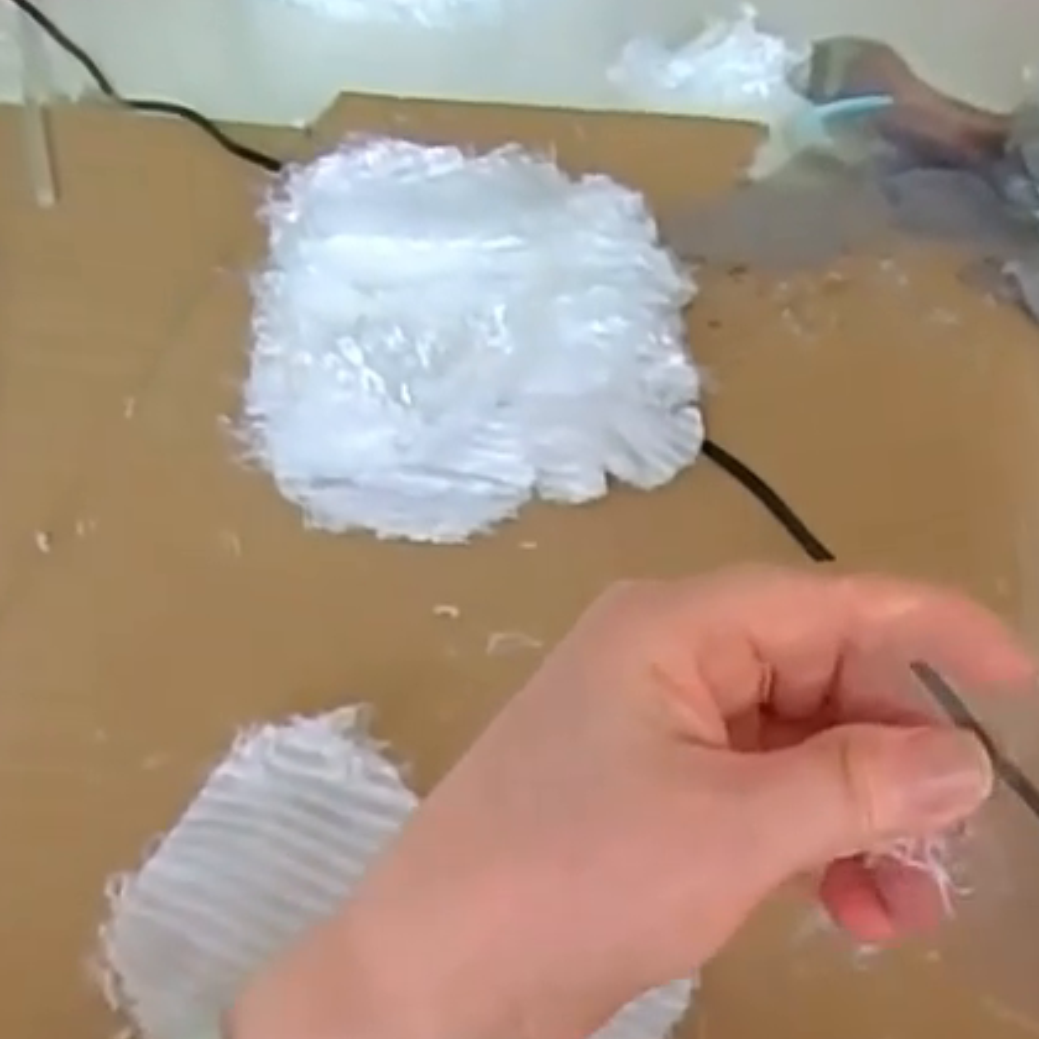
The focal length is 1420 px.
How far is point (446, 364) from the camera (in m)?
0.50
